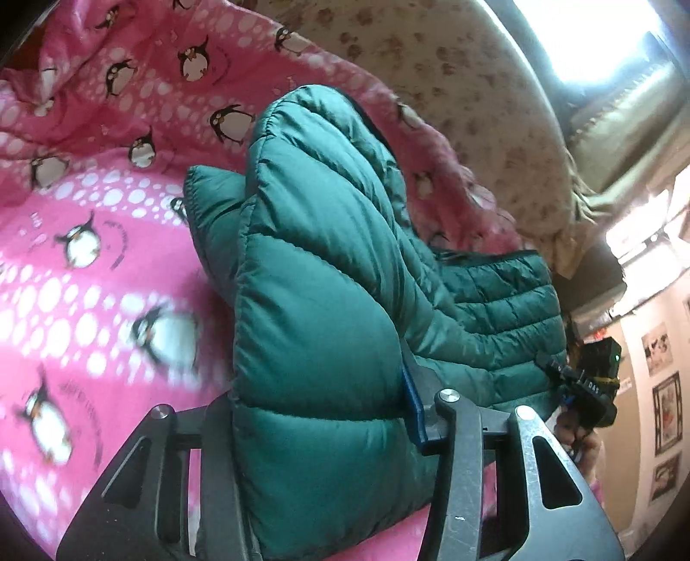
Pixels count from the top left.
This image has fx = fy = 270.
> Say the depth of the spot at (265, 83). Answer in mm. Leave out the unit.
235
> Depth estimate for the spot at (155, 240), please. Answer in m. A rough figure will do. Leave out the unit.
0.18
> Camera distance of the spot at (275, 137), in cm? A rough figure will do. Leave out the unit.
10
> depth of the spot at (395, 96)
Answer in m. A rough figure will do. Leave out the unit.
0.29
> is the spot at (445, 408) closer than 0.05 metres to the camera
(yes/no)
No.
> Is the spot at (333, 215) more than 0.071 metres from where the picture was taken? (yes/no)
Yes.
